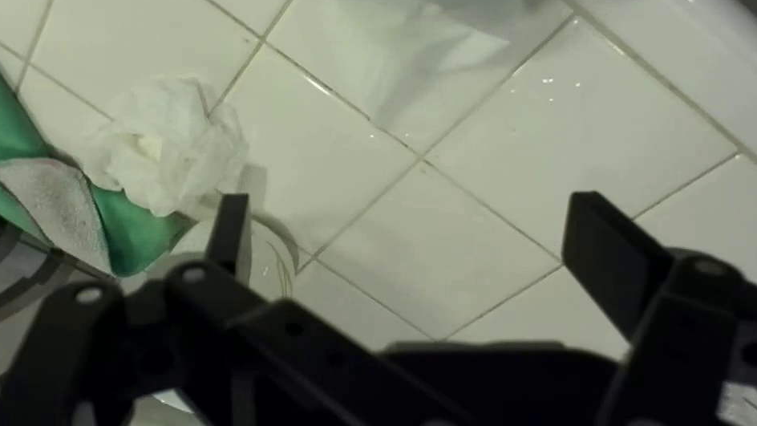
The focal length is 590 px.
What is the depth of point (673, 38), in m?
0.272
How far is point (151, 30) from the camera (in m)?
0.336
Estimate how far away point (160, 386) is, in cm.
11.6
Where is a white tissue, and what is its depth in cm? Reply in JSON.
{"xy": [167, 154], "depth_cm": 35.2}
